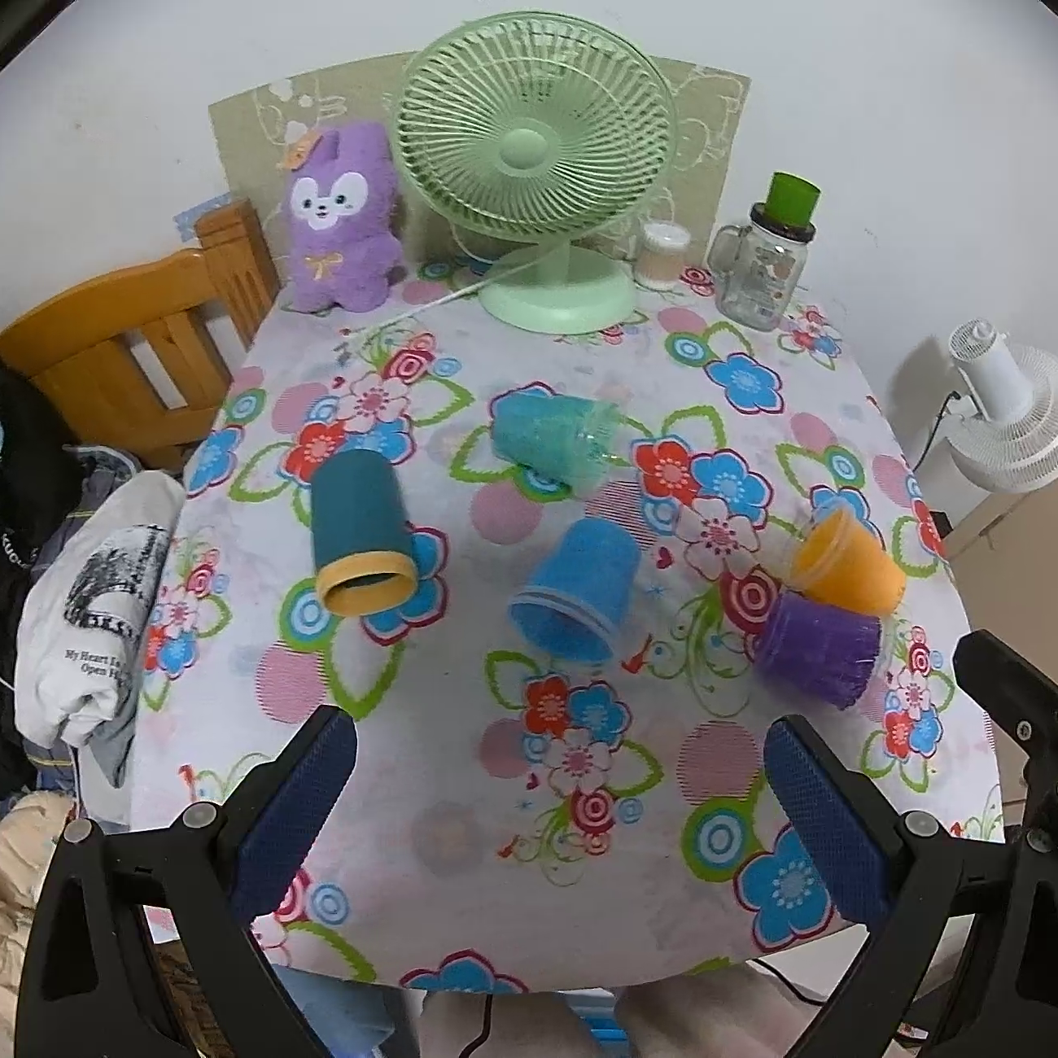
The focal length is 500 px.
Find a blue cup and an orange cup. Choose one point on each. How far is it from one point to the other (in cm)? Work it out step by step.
Blue cup: pixel (579, 591), depth ≈ 27.2 cm
Orange cup: pixel (850, 562), depth ≈ 29.9 cm
Difference across the image ≈ 18.9 cm
Depth difference = 29.9 - 27.2 = 2.7 cm
Total distance = √(difference across the image² + depth difference²) = √(18.9² + 2.7²) = 19.1 cm
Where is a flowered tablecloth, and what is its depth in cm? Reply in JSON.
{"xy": [601, 815], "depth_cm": 28.3}
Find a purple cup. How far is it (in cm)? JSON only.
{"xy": [817, 648], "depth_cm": 27.8}
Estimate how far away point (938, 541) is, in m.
0.391
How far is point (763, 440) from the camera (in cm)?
42.3
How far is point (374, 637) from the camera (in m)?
0.326
